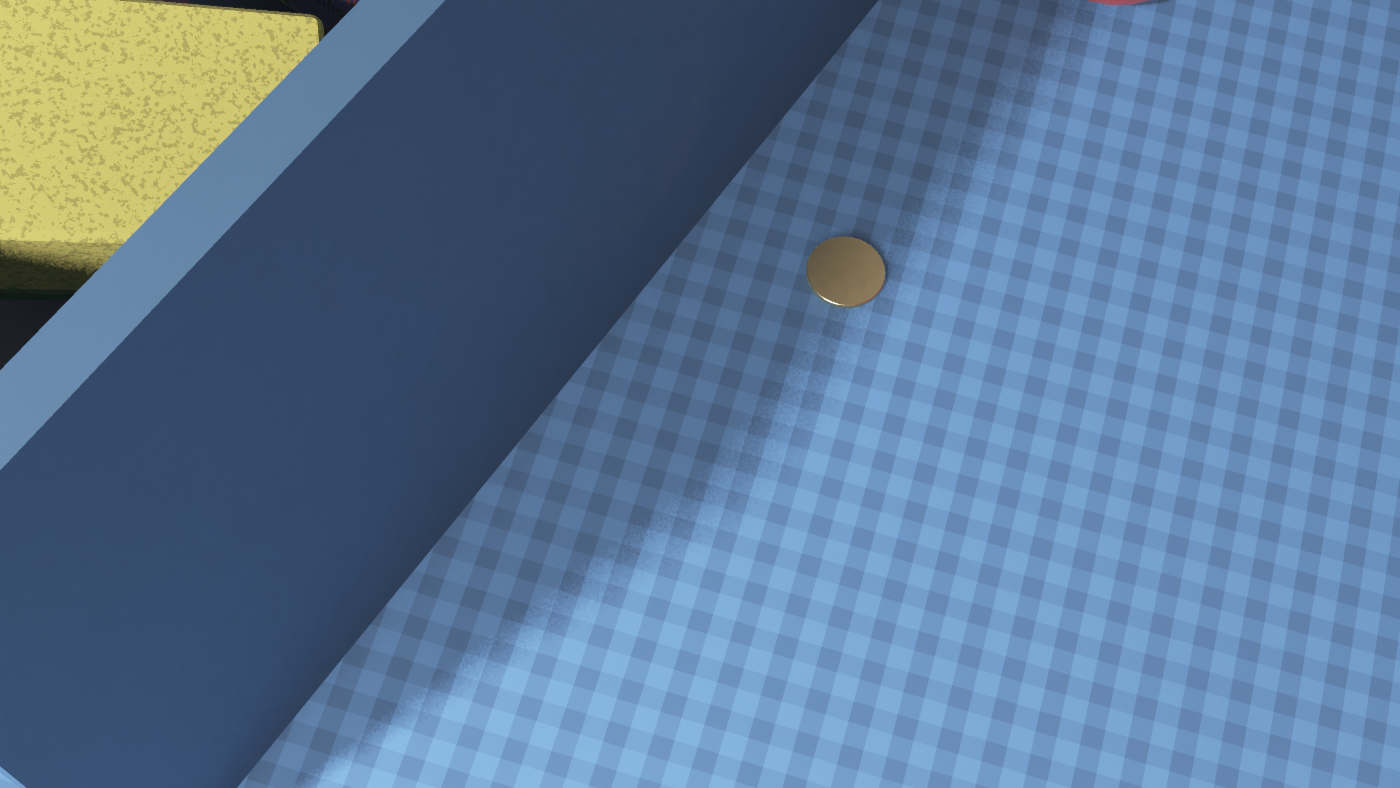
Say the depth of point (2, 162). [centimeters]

approx. 42.5 centimetres

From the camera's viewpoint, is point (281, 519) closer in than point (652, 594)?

yes

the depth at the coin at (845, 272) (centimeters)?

approx. 58.0 centimetres

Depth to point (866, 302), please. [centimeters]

approx. 57.7 centimetres

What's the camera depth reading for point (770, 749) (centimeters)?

approx. 51.7 centimetres

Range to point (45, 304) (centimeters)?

approx. 56.3 centimetres

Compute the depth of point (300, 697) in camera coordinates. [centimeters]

approx. 51.0 centimetres

